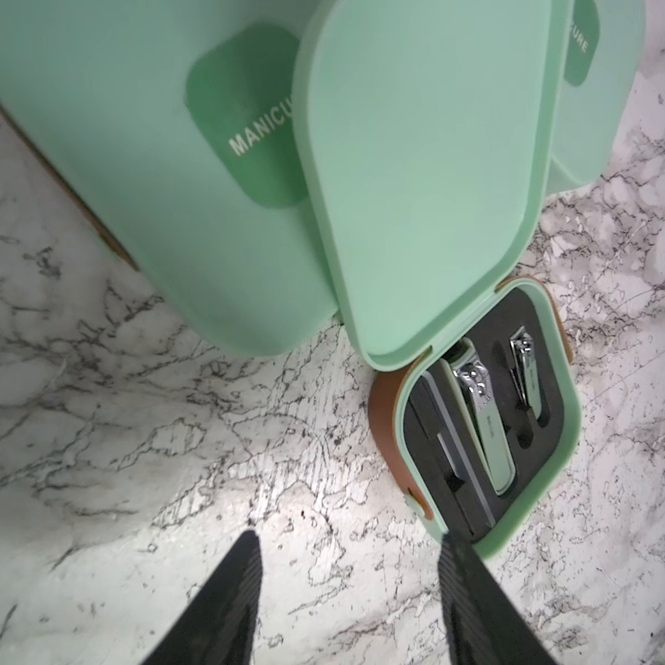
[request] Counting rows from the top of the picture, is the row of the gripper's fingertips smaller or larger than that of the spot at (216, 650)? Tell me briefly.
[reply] The row number is smaller for the gripper's fingertips.
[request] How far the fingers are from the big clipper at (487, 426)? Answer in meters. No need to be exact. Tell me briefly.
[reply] 0.10 meters from the fingertips.
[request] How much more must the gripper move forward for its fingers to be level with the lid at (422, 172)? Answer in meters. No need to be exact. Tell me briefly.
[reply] About 0.06 meters along the axis.
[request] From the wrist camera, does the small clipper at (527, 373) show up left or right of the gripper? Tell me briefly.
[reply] Right for the small clipper at (527, 373).
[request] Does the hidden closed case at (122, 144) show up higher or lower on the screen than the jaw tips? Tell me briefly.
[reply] The hidden closed case at (122, 144) is higher in the picture.
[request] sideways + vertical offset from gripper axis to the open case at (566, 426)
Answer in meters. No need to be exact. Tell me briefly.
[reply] Shift 0.12 meters right and 0.04 meters down.
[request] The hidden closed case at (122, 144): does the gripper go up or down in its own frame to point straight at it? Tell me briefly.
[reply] Move the gripper up.
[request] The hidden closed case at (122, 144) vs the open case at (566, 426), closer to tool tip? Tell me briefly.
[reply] closer: the hidden closed case
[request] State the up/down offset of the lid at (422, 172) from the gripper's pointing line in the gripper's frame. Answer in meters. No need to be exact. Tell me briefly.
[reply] Nudge it 0.08 meters up.
